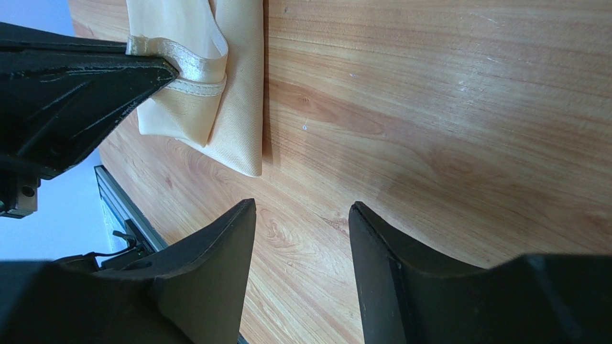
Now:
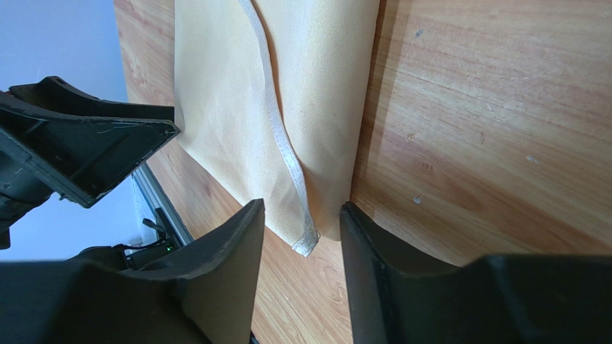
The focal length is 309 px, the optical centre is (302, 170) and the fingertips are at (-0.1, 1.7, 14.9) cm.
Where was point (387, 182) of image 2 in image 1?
[286, 121]
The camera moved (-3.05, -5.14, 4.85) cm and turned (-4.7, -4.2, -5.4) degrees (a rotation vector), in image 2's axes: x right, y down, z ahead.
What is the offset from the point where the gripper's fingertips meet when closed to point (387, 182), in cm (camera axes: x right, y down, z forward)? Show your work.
Match in image 1: (286, 121)
Lens distortion: small
With the camera's turn undone = (286, 121) rotated by (4.7, 4.2, 5.4) degrees = (315, 94)
Disparity in y = 94 - 182 = -88 px
Pixels from centre = 94 - 170 = -76 px
Depth = (focal length * move down - pixels from centre * move ahead) / disparity = (309 * (-5.14) - (-76) * 4.85) / (-88) = (-1588.26 - (-368.6)) / (-88) = -1219.66 / (-88) = 13.9 cm
Right of the camera = (x - centre x) * depth / focal length = (387 - 302) * 13.9 / 309 = 3.8 cm
Down from the camera = (y - centre y) * depth / focal length = (182 - 170) * 13.9 / 309 = 0.5 cm
Offset = (right, down, depth) - fingertips = (3.8, 0.5, 13.9) - (-0.1, 1.7, 14.9) = (3.9, -1.2, -1.0) cm
Between the fingers? maybe
